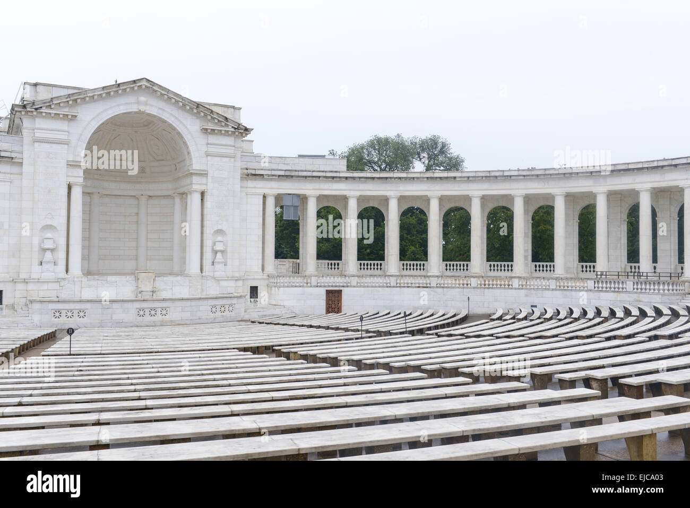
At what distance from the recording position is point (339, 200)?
56.5m

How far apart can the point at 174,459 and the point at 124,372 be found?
333 inches

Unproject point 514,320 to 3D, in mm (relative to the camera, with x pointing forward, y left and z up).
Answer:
(31250, -8783, -3475)

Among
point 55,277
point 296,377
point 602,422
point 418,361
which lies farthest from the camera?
point 55,277

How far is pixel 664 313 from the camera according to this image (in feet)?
103

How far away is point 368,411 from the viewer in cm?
1005

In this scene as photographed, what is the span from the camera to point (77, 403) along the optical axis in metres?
11.4

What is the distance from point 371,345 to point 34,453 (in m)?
13.2

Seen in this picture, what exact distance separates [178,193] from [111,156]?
613 centimetres

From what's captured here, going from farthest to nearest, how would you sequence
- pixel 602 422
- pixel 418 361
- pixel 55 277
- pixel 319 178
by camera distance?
1. pixel 319 178
2. pixel 55 277
3. pixel 418 361
4. pixel 602 422

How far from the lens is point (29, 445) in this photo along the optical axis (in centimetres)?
798

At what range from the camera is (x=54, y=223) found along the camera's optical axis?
139 feet

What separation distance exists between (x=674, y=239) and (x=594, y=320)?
26472 millimetres

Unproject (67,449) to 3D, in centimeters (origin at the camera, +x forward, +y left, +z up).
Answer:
(921, 426, -299)

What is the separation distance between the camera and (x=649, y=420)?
31.4 feet

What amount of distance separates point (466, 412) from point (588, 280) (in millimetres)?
36698

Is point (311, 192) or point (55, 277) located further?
point (311, 192)

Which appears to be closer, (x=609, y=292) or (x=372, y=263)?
(x=609, y=292)

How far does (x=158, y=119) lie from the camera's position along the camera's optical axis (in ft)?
150

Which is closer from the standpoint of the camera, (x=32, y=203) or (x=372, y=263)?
(x=32, y=203)

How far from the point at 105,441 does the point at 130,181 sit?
157 ft

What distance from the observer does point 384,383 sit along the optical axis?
12.8 meters

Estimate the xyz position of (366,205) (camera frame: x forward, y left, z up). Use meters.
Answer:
(58.25, -2.08, 4.73)
